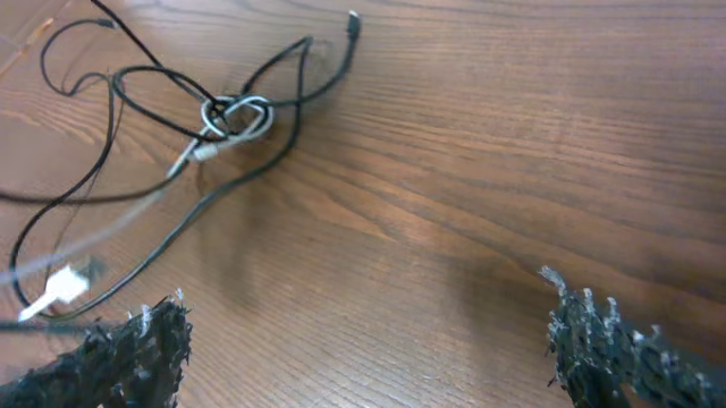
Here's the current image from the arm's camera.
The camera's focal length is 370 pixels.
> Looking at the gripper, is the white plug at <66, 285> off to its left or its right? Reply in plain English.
For alignment with the white plug at <66, 285>, the direction of travel is left.
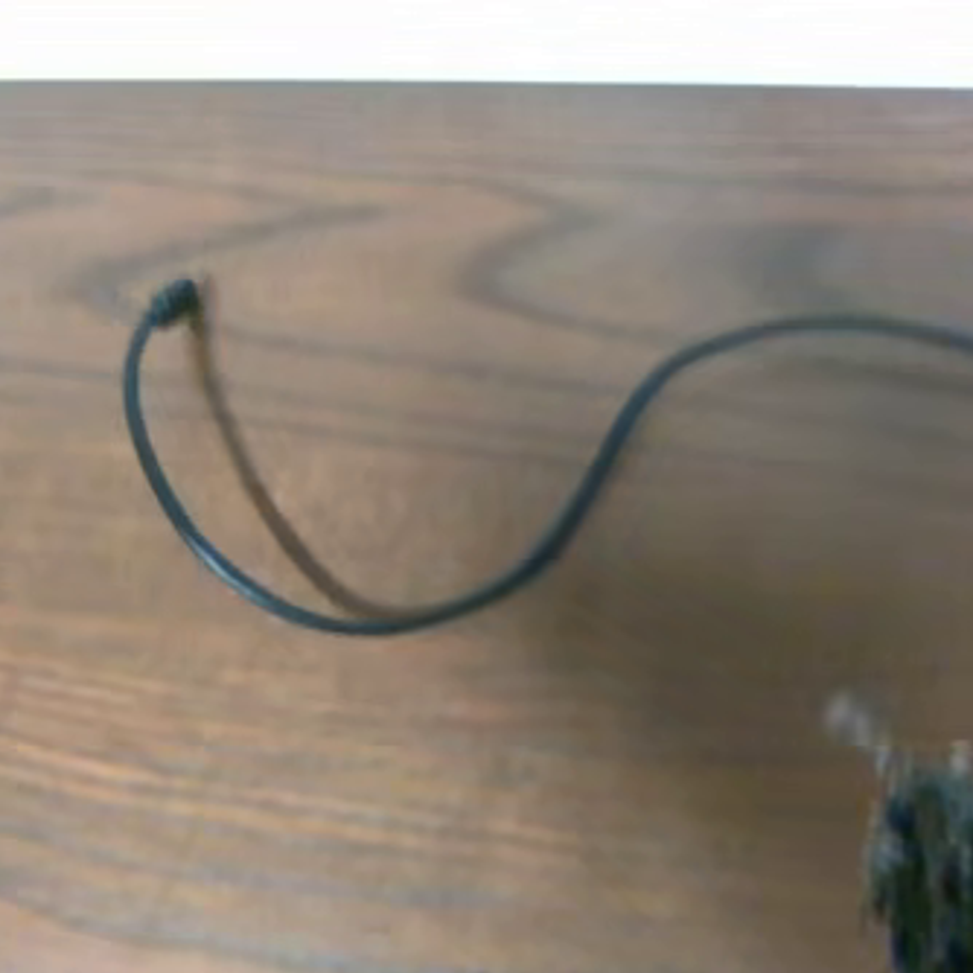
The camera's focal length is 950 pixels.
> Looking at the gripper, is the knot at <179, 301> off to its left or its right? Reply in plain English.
For alignment with the knot at <179, 301>, the direction of travel is left.
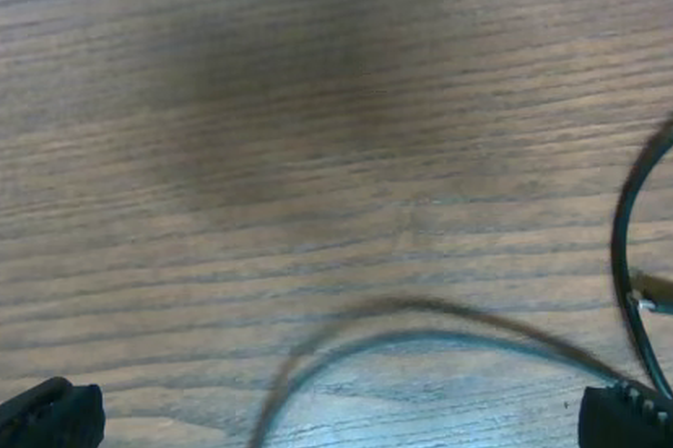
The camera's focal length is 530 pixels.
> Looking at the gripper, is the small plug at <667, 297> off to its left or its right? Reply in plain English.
For alignment with the small plug at <667, 297>, the direction of travel is right.
